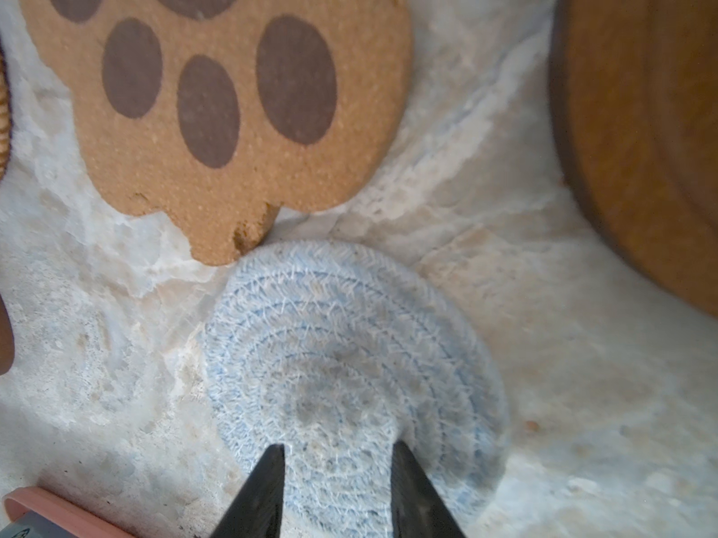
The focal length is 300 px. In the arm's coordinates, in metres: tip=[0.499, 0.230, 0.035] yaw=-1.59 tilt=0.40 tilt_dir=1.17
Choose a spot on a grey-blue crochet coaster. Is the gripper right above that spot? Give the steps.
Grey-blue crochet coaster: at (348, 372)
Going straight down, the gripper lands at: (334, 446)
Error right in the picture ≈ 0.003 m
Error up in the picture ≈ 0.027 m
Picture right, in the arm's axes = (cos(yaw), sin(yaw)) = (cos(-1.59), sin(-1.59)) = (-0.019, -1.000)
Picture up, in the arm's axes = (-sin(yaw), cos(yaw)) = (1.000, -0.019)
Move = error right × picture right + error up × picture up = 0.003 × (-0.019, -1.000) + 0.027 × (1.000, -0.019) = (0.027, -0.004) m
Goal = tip + move = (0.499, 0.230) + (0.027, -0.004) = (0.526, 0.226) m
Distance to move = √(0.027² + (-0.004)²) = 0.027 m
Lined up (within 0.02 m)? 0.027 ≥ 0.02, so no
